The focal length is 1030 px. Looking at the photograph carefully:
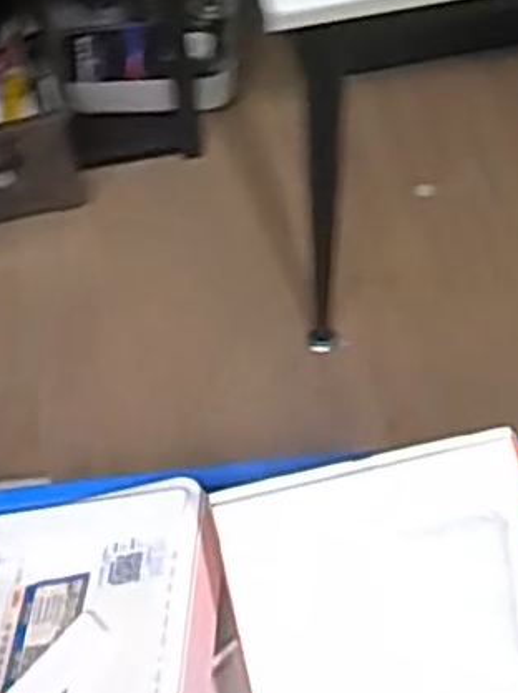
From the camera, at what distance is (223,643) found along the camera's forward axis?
601 mm

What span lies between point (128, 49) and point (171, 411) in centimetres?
60.9

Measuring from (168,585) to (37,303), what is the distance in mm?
1194

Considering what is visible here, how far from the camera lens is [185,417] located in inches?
66.04

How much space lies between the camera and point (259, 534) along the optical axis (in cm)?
57.2

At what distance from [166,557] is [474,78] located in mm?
1432

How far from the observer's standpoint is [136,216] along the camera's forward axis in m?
1.742

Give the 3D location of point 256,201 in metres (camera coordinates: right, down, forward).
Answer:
(-0.004, -0.256, 1.799)

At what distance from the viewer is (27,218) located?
1.728m

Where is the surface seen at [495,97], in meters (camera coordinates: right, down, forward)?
(0.425, -0.448, 1.814)

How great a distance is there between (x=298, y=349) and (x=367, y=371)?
151mm

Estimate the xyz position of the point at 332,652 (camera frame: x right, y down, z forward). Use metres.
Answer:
(0.041, 0.166, 0.572)

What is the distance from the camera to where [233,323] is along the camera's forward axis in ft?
5.659

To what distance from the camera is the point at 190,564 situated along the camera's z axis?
59.1 cm

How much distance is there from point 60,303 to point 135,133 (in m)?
0.310

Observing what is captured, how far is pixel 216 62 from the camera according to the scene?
1.662 meters

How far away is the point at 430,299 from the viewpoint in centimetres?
167.5

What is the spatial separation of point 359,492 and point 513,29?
4.602 feet
